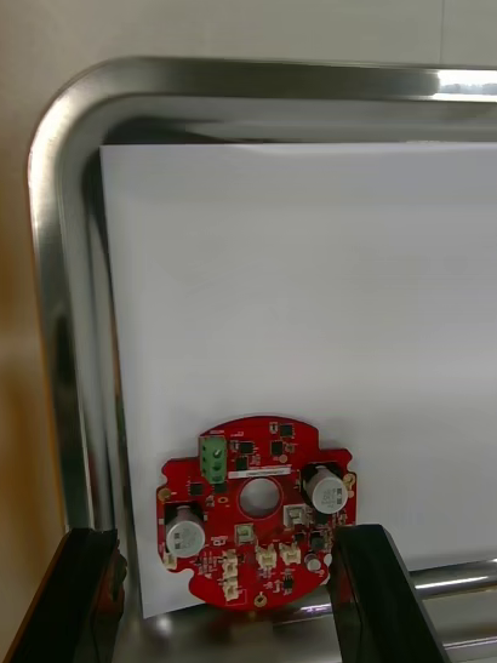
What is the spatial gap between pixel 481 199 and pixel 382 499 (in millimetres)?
146

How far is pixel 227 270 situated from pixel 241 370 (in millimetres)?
43

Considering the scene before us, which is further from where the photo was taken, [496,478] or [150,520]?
[496,478]

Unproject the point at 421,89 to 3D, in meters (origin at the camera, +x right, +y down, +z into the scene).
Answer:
(0.059, -0.082, 0.161)

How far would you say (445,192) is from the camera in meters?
0.201

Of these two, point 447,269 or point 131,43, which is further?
point 447,269

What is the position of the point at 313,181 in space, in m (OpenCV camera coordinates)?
(0.026, -0.060, 0.190)

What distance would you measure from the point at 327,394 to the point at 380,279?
0.055 meters

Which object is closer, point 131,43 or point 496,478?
point 131,43

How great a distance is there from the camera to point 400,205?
0.652 feet

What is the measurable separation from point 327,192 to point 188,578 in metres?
0.186

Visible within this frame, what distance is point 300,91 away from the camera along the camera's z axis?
15.5 cm

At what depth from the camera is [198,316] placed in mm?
195

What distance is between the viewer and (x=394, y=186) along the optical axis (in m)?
0.196

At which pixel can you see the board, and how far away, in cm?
(256,513), 21.8 cm

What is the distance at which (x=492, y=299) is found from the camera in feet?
0.715

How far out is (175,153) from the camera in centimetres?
17.7

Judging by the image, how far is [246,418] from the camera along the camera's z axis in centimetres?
20.9
